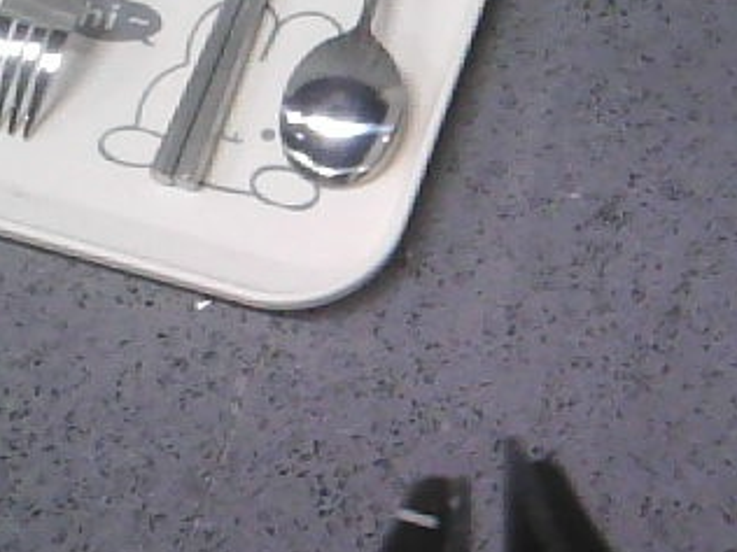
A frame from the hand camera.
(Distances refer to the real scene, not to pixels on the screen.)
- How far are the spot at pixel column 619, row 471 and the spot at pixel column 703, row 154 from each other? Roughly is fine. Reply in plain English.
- Roughly 0.11 m in a straight line.
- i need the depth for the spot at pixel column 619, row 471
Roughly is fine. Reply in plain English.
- The spot at pixel column 619, row 471 sits about 0.30 m away.
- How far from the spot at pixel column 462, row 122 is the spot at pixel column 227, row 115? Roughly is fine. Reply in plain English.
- 0.07 m
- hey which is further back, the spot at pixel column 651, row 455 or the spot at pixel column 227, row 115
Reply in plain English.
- That's the spot at pixel column 227, row 115.
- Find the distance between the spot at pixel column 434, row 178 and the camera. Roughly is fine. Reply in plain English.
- Its depth is about 0.35 m.
